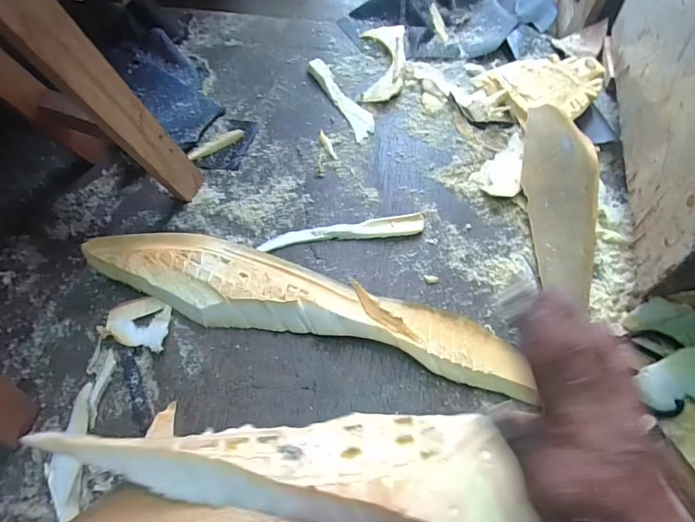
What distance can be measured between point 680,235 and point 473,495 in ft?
1.333

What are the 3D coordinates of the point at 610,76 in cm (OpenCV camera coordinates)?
(48.6, -34.1, 78.5)

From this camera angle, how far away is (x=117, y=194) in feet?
2.419

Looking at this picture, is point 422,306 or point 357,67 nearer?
point 422,306

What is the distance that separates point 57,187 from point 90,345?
12.00 inches

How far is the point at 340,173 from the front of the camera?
2.429 ft

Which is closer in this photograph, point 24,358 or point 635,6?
point 24,358

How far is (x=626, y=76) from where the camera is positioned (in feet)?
2.356

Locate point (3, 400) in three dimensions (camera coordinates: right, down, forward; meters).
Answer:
(-0.398, 0.162, 0.509)

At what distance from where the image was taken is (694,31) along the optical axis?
1.726 feet

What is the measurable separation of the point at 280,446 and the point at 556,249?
50.8 centimetres

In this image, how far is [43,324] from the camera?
2.061 feet

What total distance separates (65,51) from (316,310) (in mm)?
402

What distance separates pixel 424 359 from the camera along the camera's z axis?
0.564 meters

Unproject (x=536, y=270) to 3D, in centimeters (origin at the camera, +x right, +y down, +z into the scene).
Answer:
(28.0, 1.4, 63.2)

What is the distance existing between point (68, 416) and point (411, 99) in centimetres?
73.4

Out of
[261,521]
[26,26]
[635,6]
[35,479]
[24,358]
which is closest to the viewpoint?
[261,521]

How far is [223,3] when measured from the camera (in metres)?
1.174

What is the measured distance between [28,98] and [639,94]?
2.961 feet

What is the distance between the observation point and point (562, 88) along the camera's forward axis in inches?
29.14

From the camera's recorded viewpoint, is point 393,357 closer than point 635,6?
Yes

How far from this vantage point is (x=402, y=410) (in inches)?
21.98

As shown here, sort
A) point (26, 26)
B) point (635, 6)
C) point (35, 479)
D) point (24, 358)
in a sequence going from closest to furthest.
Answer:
point (26, 26) < point (35, 479) < point (24, 358) < point (635, 6)
